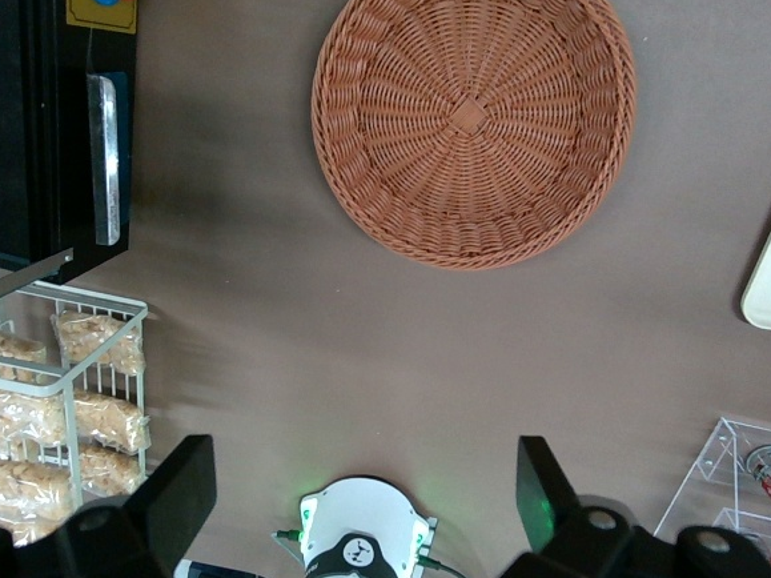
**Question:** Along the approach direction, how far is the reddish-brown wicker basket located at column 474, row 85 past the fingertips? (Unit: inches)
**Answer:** The reddish-brown wicker basket located at column 474, row 85: 14.6 in.

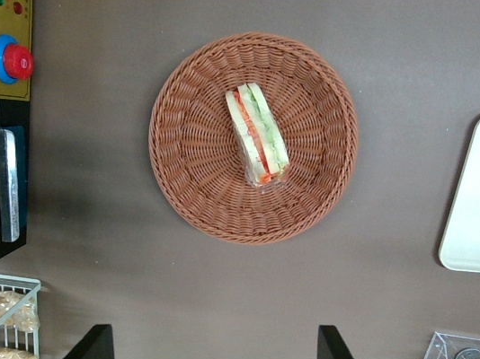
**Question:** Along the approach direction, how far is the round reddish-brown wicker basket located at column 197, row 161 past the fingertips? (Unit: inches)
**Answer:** The round reddish-brown wicker basket located at column 197, row 161: 15.5 in.

